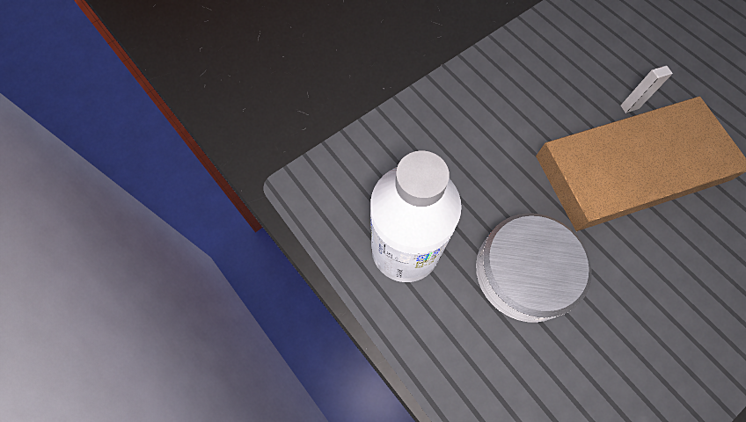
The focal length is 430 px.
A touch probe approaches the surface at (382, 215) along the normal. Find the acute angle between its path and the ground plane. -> ~31 degrees
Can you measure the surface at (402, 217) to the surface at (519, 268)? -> ~127 mm
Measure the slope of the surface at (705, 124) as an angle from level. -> ~0 degrees
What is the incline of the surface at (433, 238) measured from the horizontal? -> ~61 degrees
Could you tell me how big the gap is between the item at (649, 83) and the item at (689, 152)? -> ~16 mm
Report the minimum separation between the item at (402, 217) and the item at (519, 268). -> ~31 mm
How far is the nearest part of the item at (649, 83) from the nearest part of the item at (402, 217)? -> ~233 mm
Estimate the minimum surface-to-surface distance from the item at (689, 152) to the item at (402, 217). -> ~119 mm
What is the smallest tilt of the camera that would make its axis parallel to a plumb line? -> ~22 degrees
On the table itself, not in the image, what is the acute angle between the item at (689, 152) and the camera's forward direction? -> ~72 degrees
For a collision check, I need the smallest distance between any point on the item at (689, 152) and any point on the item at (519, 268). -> ~20 mm
